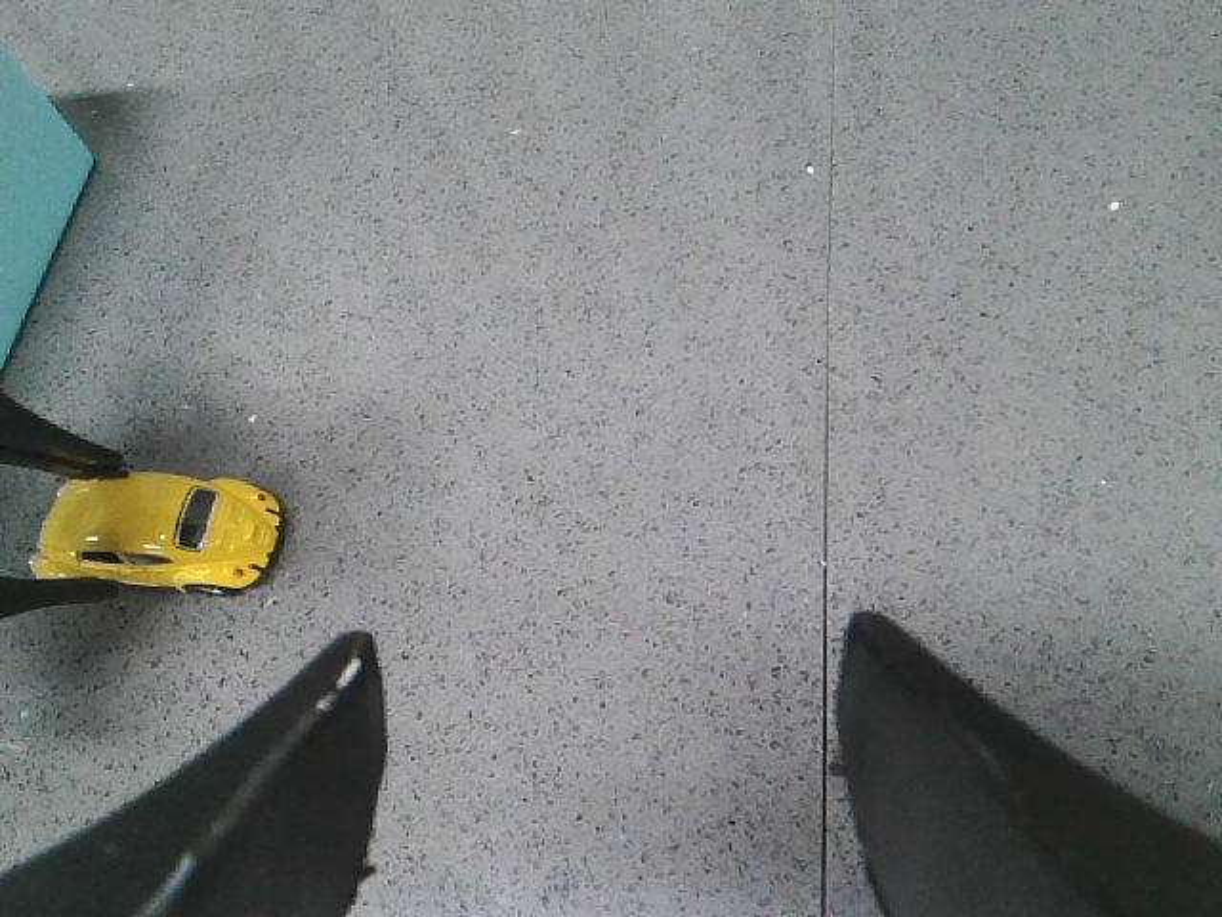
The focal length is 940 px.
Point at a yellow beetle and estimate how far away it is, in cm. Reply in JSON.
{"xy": [180, 533], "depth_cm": 36.8}
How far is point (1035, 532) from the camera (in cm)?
33.3
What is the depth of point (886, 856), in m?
0.100
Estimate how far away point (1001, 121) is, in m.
0.413
